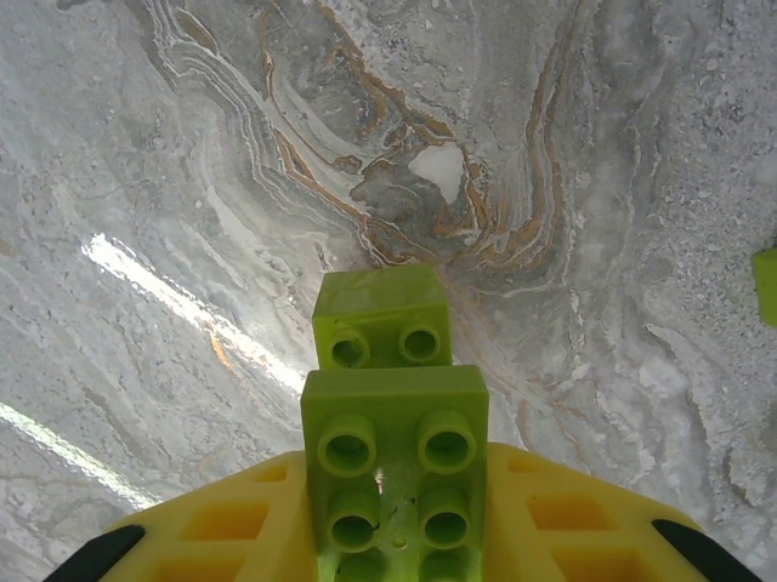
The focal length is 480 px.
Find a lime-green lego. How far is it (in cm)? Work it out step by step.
Location: (395, 435)
Edge pixels: (307, 474), (485, 474)
Size in pixels = 485 − 307 = 178 px
True size ≈ 3.0 cm
Depth = focal length × true size / size in pixels = 480 × 3.0 / 178 = 8.1 cm
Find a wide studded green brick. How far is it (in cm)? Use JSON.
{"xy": [381, 318], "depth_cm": 10.2}
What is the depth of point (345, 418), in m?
0.08
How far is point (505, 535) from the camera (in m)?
0.06
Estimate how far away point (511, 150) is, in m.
0.17
